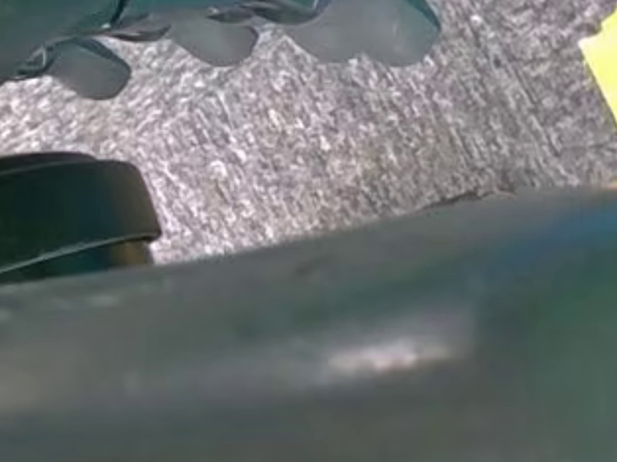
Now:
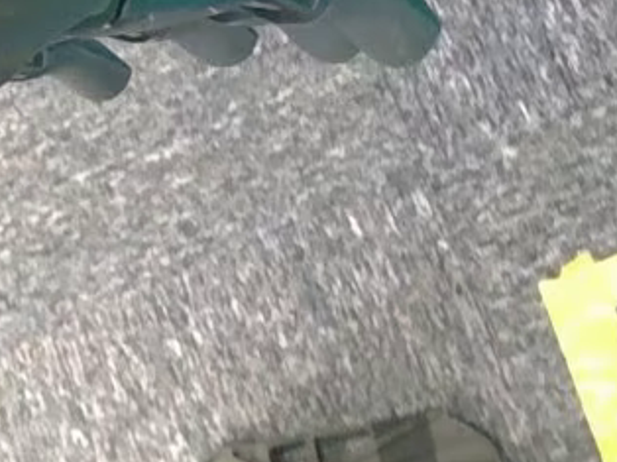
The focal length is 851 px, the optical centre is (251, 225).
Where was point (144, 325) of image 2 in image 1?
[187, 151]
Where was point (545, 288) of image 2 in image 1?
[586, 46]
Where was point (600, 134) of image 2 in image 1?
out of view
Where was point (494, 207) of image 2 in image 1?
out of view
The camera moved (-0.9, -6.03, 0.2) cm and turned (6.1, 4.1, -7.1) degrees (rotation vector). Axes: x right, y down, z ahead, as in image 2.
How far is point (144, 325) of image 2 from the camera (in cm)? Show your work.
Same point in image 1: (187, 151)
Lens distortion: small
Corrected for the turn = (187, 151) rotated by (-6.1, -4.1, 7.1) degrees = (130, 230)
Shift in y = 230 - 325 = -95 px
Pixels from centre = 230 - 225 = 5 px
Depth = (focal length * move down - pixels from centre * move ahead) / shift = (851 * (-6.03) - 5 * 0.2) / (-95) = (-5131.53 - 1) / (-95) = -5132.53 / (-95) = 54.0 cm
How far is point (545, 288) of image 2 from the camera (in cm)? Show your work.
Same point in image 1: (586, 46)
Lens distortion: small
Corrected for the turn = (586, 46) rotated by (-6.1, -4.1, 7.1) degrees = (527, 179)
Shift in y = 179 - 288 = -109 px
Pixels from centre = 179 - 225 = -46 px
Depth = (focal length * move down - pixels from centre * move ahead) / shift = (851 * (-6.03) - (-46) * 0.2) / (-109) = (-5131.53 - (-9.2)) / (-109) = -5122.33 / (-109) = 47.0 cm
